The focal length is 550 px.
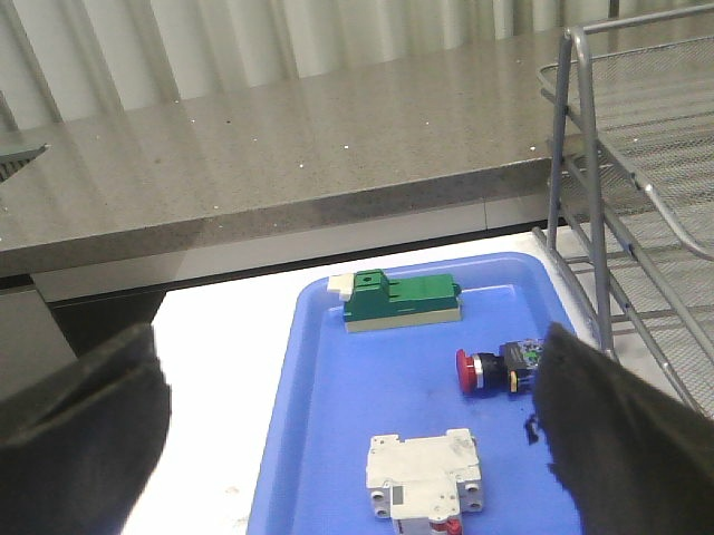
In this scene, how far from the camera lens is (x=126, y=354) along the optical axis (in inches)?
3.32

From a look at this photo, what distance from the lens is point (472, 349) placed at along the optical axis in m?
0.508

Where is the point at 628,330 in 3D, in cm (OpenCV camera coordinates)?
(24.3, 7.9, 49.5)

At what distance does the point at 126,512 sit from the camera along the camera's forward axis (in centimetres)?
8.7

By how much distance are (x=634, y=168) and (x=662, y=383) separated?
0.191m

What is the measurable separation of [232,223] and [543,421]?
59.2cm

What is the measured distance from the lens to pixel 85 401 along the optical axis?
0.075 m

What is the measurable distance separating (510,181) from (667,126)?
18.3 centimetres

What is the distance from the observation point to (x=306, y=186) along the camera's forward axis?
2.219ft

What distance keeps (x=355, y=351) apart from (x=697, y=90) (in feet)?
1.373

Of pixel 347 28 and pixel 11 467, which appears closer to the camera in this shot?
pixel 11 467

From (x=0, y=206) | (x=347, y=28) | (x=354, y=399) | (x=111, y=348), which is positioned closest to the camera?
(x=111, y=348)

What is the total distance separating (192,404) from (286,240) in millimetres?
232

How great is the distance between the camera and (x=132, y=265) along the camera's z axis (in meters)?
0.696

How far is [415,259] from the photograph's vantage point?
0.659 m

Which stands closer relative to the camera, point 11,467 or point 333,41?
point 11,467

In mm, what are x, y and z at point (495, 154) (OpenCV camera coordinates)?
(164, -105, 651)

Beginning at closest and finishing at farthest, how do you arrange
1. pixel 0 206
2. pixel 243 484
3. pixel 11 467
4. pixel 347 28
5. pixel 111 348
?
pixel 11 467, pixel 111 348, pixel 243 484, pixel 0 206, pixel 347 28

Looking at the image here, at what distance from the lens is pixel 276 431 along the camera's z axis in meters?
0.434

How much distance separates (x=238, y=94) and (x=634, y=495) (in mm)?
1173

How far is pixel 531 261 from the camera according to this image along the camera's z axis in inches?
22.15

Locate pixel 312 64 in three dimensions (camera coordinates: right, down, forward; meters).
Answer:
(-0.095, -0.378, 1.160)

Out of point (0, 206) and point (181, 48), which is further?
point (181, 48)
